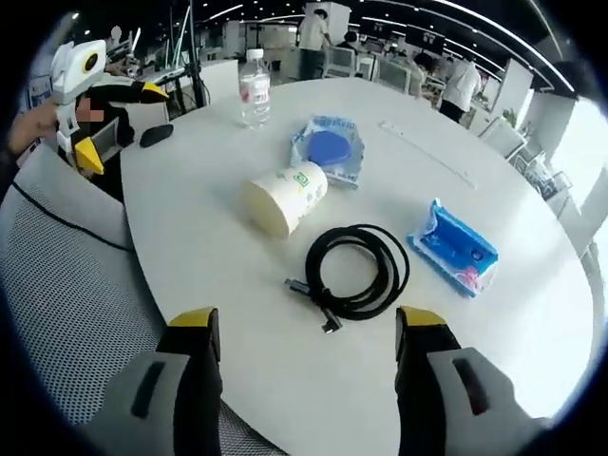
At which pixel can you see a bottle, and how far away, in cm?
(256, 86), 30.8 cm

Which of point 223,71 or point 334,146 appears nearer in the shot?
point 334,146

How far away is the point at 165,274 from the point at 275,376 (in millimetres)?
163

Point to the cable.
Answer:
(356,268)

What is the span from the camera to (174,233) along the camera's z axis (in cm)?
22.1

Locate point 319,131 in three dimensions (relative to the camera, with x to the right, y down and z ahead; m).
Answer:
(0.025, -0.184, 0.369)

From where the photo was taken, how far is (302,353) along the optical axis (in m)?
0.155

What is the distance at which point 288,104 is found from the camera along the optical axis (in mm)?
492

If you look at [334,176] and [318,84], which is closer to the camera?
[334,176]

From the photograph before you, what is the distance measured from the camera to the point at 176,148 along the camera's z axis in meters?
0.342

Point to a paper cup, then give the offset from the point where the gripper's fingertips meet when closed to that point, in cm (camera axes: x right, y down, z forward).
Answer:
[284,198], offset (-3.3, -8.1, 6.5)

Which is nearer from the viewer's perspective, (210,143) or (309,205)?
(309,205)

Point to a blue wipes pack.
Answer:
[454, 249]

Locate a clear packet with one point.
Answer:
(348, 176)

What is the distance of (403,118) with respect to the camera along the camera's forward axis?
0.530m

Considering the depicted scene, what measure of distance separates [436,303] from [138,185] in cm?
50.1

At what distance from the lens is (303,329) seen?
170mm

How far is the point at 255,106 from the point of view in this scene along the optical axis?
1.125ft

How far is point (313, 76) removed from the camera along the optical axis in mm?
2901

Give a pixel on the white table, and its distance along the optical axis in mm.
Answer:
[456, 145], 476 mm

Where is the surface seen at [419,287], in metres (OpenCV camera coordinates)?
(0.131, 0.073, 0.201)

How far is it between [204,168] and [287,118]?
0.240 meters

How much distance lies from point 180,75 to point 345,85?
2.158 ft
